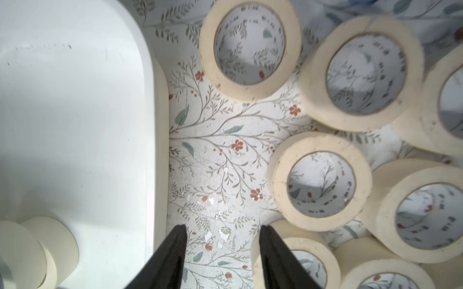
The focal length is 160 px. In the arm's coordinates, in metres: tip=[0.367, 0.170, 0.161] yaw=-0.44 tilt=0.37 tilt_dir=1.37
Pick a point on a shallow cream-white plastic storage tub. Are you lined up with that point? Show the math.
Shallow cream-white plastic storage tub: at (84, 105)
Where the gripper would land: (234, 166)
Error right in the image: about -0.230 m
Error up in the image: about 0.085 m
Image right, in the arm's axes = (cos(yaw), sin(yaw)) = (cos(-0.44), sin(-0.44)) = (0.905, -0.426)
Image up, in the arm's axes = (-sin(yaw), cos(yaw)) = (0.426, 0.905)
Move = error right * image right + error up * image up = -0.230 * (0.905, -0.426) + 0.085 * (0.426, 0.905) = (-0.172, 0.175) m
Target = tip + move = (0.367, 0.170) + (-0.172, 0.175) = (0.195, 0.345) m
Distance to move = sqrt((-0.172)^2 + 0.175^2) = 0.245 m
Lined up (within 0.02 m)? 0.245 >= 0.02, so no
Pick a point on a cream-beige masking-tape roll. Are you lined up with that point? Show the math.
Cream-beige masking-tape roll: at (249, 38)
Where the gripper would land: (234, 166)
Error right in the image: about 0.019 m
Error up in the image: about 0.166 m
Image right, in the arm's axes = (cos(yaw), sin(yaw)) = (cos(-0.44), sin(-0.44)) = (0.905, -0.426)
Image up, in the arm's axes = (-sin(yaw), cos(yaw)) = (0.426, 0.905)
Move = error right * image right + error up * image up = 0.019 * (0.905, -0.426) + 0.166 * (0.426, 0.905) = (0.088, 0.142) m
Target = tip + move = (0.367, 0.170) + (0.088, 0.142) = (0.455, 0.312) m
Distance to move = sqrt(0.088^2 + 0.142^2) = 0.167 m
Lined up (within 0.02 m)? 0.167 >= 0.02, so no
